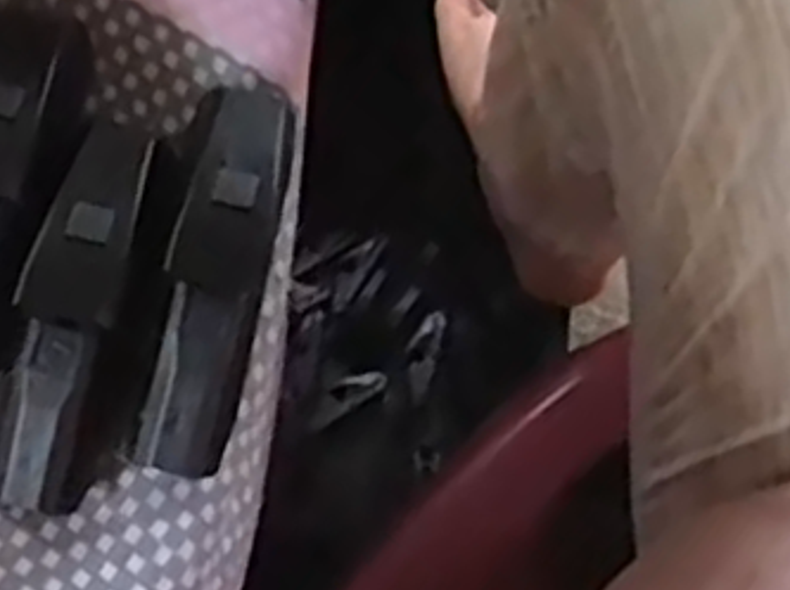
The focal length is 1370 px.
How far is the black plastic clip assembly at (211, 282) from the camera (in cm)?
25.3
